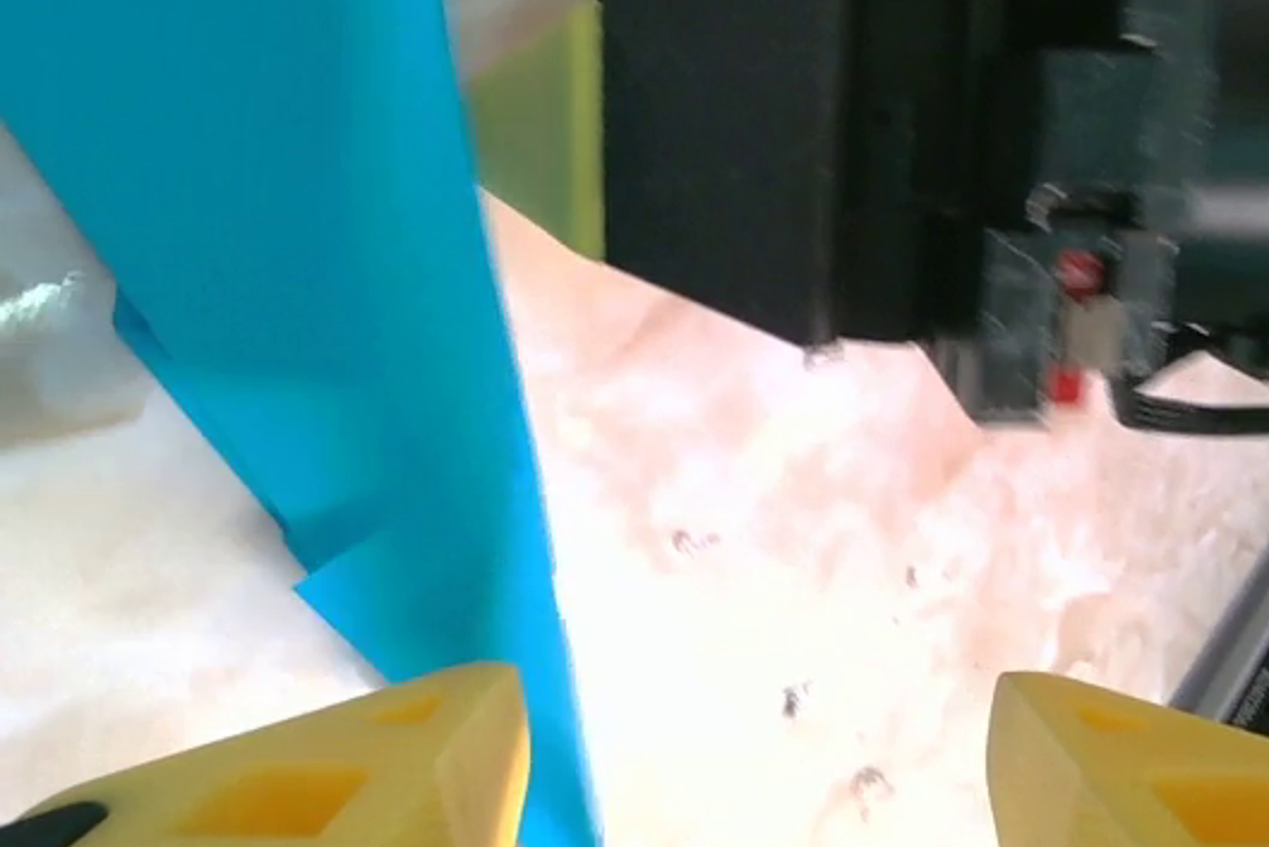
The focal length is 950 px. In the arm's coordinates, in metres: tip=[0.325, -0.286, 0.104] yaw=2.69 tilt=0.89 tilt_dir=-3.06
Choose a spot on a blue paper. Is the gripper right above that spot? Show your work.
Blue paper: pixel (267, 193)
Going straight down, the gripper lands at: (399, 570)
Gap right in the image: about -0.019 m
Gap up in the image: about 0.057 m
Image right, in the arm's axes = (cos(yaw), sin(yaw)) = (cos(2.69), sin(2.69)) = (-0.900, 0.436)
Image up, in the arm's axes = (-sin(yaw), cos(yaw)) = (-0.436, -0.900)
Move = gap right * image right + gap up * image up = -0.019 * (-0.900, 0.436) + 0.057 * (-0.436, -0.900) = (-0.008, -0.060) m
Target = tip + move = (0.325, -0.286) + (-0.008, -0.060) = (0.317, -0.346) m
Length of the move = sqrt((-0.008)^2 + (-0.060)^2) = 0.061 m
Lined up (within 0.02 m)? 0.061 >= 0.02, so no
